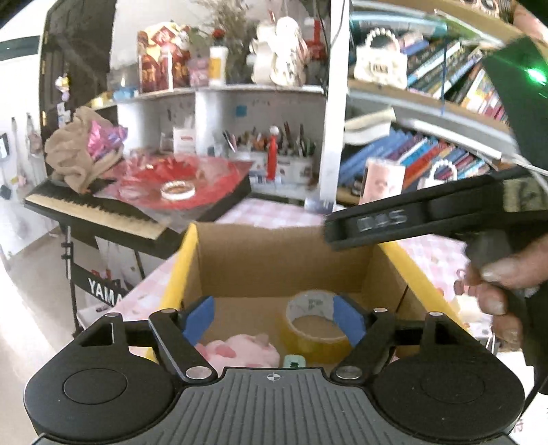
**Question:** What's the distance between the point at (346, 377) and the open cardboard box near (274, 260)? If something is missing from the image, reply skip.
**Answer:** 26.3 cm

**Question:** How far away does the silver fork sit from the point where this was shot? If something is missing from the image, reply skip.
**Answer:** skip

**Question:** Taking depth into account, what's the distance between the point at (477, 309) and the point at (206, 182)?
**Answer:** 60.6 cm

